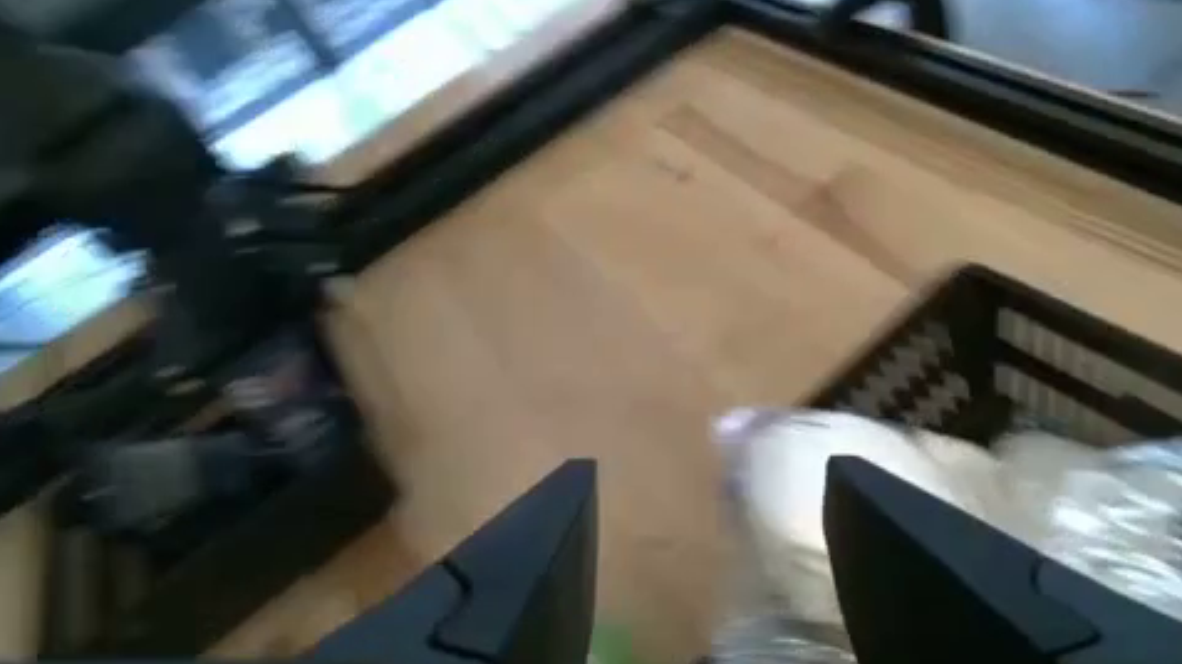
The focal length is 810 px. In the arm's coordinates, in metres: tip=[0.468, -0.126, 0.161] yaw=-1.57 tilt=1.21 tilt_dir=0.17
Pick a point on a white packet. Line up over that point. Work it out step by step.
White packet: at (786, 476)
Where the gripper would land: below the picture
Gap right in the picture ≈ -0.008 m
Gap up in the picture ≈ 0.061 m
Picture right, in the arm's axes = (cos(yaw), sin(yaw)) = (cos(-1.57), sin(-1.57)) = (0.001, -1.000)
Picture up, in the arm's axes = (-sin(yaw), cos(yaw)) = (1.000, 0.001)
Move = gap right × picture right + gap up × picture up = -0.008 × (0.001, -1.000) + 0.061 × (1.000, 0.001) = (0.061, 0.008) m
Target = tip + move = (0.468, -0.126) + (0.061, 0.008) = (0.529, -0.118) m
Distance to move = √(0.061² + 0.008²) = 0.062 m
Lined up before the move (within 0.02 m)? 0.062 ≥ 0.02, so no
